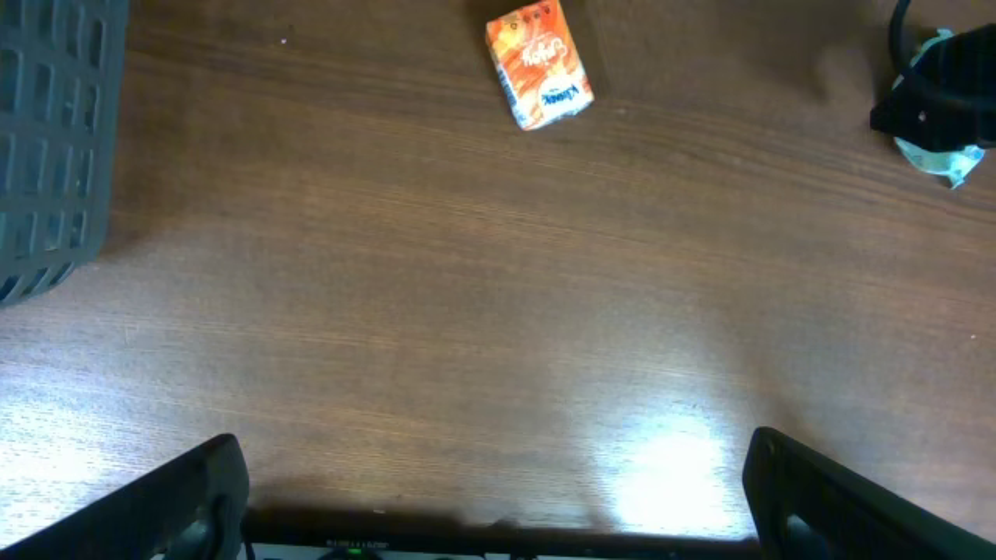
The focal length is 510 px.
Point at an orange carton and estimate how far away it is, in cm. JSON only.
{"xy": [531, 44], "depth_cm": 34.0}
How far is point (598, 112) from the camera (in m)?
0.381
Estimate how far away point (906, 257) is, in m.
0.440
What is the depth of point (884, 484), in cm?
46.6
